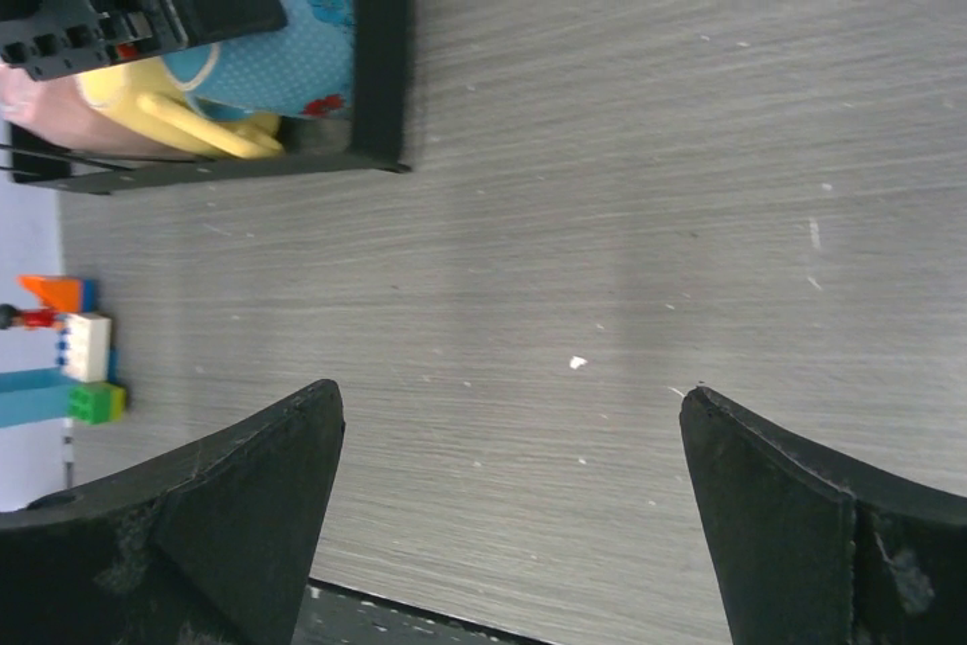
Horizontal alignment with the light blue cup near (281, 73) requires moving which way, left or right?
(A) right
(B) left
(B)
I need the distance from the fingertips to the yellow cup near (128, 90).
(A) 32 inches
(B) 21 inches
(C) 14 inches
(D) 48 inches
(C)
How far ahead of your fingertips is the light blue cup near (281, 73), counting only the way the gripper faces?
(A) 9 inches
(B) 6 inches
(A)
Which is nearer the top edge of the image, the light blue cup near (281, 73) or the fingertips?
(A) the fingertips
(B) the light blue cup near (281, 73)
(B)
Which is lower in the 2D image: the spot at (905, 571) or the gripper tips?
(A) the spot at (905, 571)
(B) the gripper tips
(A)
